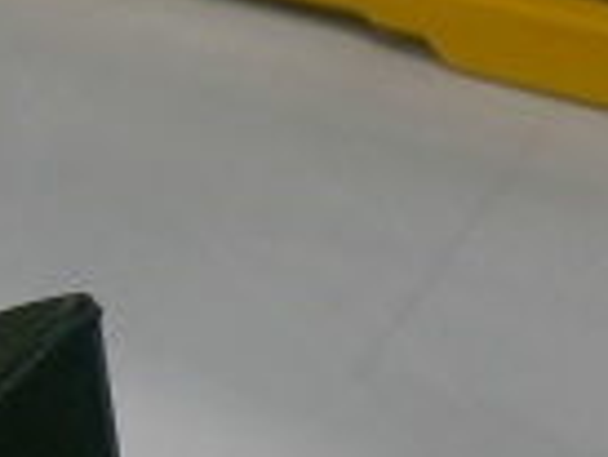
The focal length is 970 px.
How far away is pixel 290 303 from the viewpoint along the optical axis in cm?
20.7

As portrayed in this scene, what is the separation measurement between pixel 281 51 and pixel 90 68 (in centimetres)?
5.3

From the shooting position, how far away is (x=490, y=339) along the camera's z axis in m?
0.193

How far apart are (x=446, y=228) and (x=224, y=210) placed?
5.2 cm

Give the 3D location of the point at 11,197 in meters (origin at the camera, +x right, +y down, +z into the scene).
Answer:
(-0.066, -0.007, 0.245)

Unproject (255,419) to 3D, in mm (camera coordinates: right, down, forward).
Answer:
(-8, 36, 182)

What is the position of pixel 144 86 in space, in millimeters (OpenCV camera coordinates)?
(-42, -38, 283)

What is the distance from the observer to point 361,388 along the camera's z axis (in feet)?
0.612

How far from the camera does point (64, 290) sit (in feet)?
0.711

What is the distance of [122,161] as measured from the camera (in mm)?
254

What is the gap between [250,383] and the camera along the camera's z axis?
190mm

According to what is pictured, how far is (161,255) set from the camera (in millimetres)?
224

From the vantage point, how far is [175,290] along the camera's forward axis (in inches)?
8.43

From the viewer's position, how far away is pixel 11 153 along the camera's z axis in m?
0.260

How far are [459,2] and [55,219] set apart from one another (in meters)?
0.118
